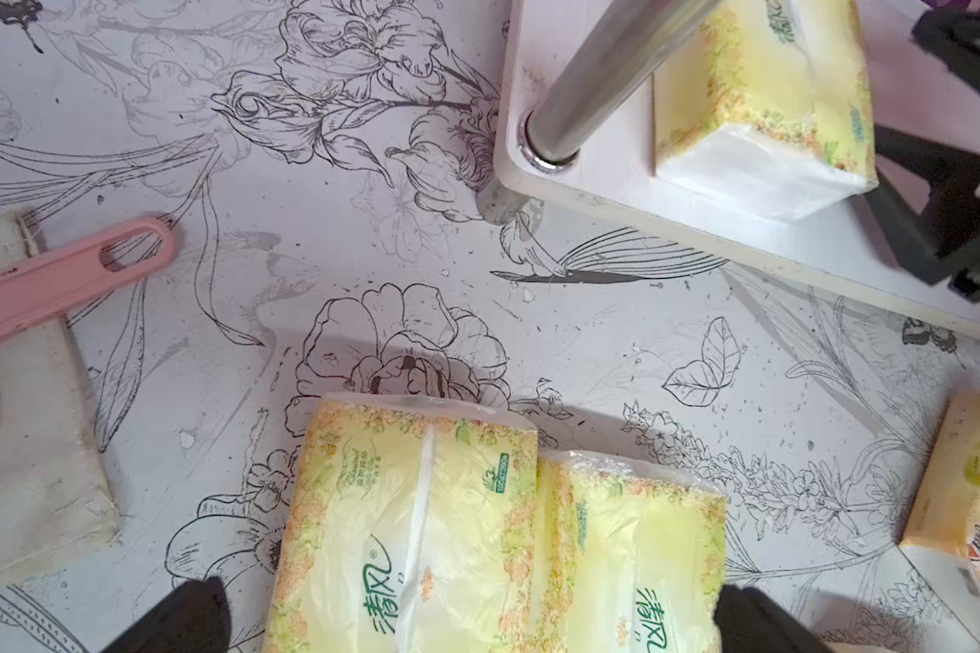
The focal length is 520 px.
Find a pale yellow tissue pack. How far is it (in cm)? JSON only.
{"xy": [764, 82], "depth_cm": 21.1}
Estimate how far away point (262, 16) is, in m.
0.269
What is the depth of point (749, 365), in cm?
32.2
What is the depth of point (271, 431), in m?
0.227
